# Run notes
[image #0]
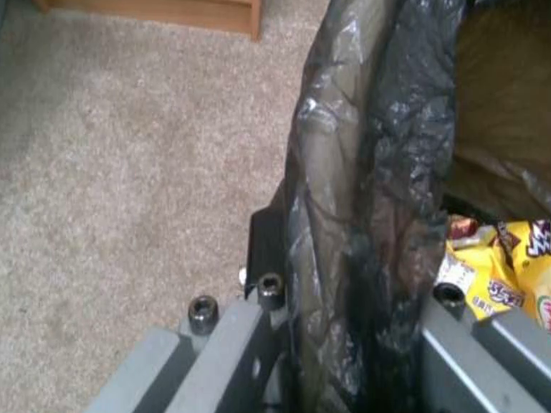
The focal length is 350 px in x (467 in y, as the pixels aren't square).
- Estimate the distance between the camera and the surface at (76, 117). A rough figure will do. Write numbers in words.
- Fifty-six centimetres.
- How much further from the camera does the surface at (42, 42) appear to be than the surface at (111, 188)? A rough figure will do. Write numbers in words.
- Ten centimetres.
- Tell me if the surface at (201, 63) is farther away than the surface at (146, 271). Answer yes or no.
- Yes.
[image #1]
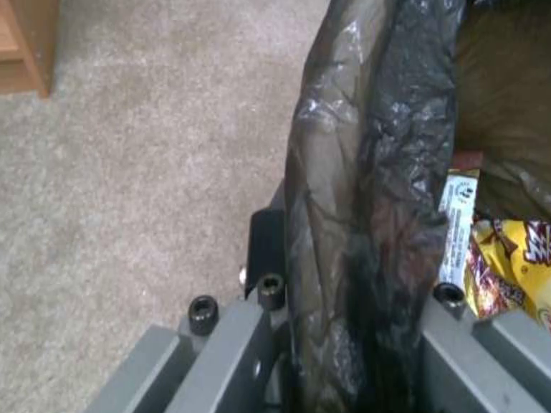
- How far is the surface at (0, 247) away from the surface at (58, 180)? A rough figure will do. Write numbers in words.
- Ten centimetres.
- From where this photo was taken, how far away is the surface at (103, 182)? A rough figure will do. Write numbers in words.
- Fifty-one centimetres.
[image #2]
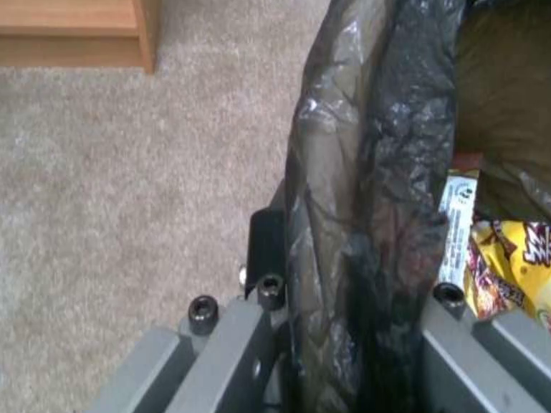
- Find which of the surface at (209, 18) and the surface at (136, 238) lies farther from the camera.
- The surface at (209, 18).
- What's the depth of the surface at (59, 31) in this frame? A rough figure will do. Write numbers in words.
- Fifty-five centimetres.
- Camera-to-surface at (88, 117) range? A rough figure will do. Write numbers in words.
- Fifty-seven centimetres.
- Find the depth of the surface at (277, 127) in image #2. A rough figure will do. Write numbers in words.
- Sixty centimetres.
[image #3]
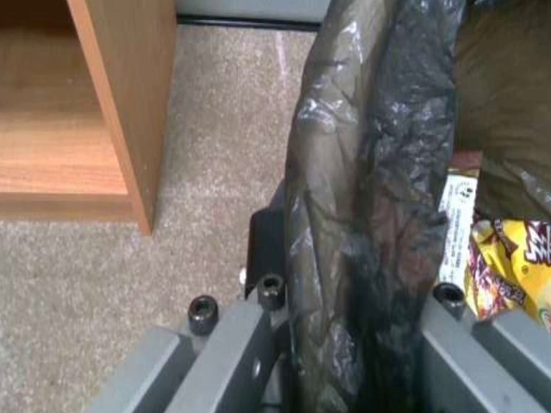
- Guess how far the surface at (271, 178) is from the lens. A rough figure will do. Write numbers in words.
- Fifty-three centimetres.
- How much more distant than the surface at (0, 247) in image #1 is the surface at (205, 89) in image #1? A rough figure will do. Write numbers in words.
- Fifteen centimetres.
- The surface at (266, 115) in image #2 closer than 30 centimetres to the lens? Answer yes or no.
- No.
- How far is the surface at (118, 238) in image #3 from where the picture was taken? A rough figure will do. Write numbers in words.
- Forty-seven centimetres.
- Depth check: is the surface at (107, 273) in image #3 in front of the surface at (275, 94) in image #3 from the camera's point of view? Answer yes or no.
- Yes.
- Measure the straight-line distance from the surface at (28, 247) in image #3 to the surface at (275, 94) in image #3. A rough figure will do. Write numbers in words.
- Forty centimetres.
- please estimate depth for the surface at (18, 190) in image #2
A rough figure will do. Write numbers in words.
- Fifty centimetres.
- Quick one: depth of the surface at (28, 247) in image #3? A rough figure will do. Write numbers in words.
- Forty-five centimetres.
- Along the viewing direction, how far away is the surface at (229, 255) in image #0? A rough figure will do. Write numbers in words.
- Forty-nine centimetres.
